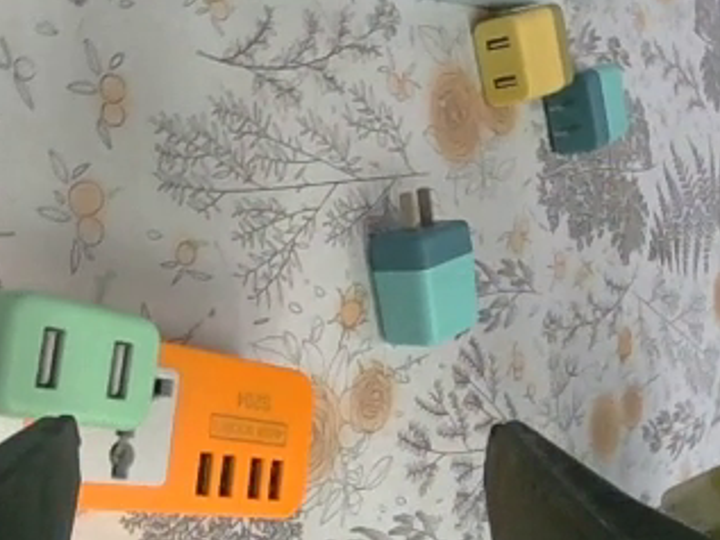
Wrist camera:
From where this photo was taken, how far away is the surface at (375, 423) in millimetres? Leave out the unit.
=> 403
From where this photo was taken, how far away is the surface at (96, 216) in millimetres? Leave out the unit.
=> 297
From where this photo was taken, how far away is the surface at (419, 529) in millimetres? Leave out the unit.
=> 424
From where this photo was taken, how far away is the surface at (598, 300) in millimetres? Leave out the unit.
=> 572
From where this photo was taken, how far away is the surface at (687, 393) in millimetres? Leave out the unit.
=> 673
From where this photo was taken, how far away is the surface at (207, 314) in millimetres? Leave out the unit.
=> 332
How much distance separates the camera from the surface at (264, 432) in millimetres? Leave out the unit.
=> 307
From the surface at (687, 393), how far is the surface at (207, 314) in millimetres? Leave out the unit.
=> 442
